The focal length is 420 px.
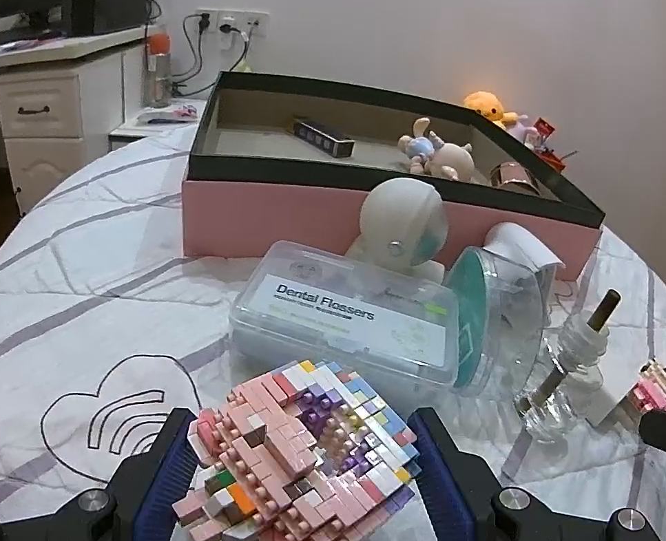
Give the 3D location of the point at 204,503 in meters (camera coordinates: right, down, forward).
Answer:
(-0.029, 0.052, 0.082)

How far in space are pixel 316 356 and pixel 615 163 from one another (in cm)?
177.8

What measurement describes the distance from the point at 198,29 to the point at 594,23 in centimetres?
140.3

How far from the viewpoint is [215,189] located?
20.5cm

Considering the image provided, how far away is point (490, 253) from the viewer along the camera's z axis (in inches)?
7.39

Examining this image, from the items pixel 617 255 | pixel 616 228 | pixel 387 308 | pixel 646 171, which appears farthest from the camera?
pixel 616 228

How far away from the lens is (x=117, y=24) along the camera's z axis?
1020 mm

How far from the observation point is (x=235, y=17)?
1226 millimetres

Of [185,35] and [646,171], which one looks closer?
[185,35]

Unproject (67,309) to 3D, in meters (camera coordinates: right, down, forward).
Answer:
(-0.124, 0.016, 0.170)

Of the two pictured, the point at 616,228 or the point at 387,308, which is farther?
the point at 616,228

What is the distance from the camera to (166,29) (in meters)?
1.238

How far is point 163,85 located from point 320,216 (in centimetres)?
132.9

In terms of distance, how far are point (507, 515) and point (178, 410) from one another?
0.281ft

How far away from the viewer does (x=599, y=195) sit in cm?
149.3

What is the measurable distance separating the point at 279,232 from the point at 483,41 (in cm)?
137.3

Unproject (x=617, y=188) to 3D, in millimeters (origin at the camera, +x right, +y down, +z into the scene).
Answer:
(1193, -366, 1464)

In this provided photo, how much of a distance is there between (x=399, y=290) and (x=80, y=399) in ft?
0.456

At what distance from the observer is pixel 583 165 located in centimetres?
143.6

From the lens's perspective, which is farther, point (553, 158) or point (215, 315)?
point (553, 158)

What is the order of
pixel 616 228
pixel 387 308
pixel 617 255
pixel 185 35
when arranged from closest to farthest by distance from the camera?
1. pixel 387 308
2. pixel 617 255
3. pixel 185 35
4. pixel 616 228

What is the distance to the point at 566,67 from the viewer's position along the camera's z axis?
123.6 centimetres

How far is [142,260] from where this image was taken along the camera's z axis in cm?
21.0
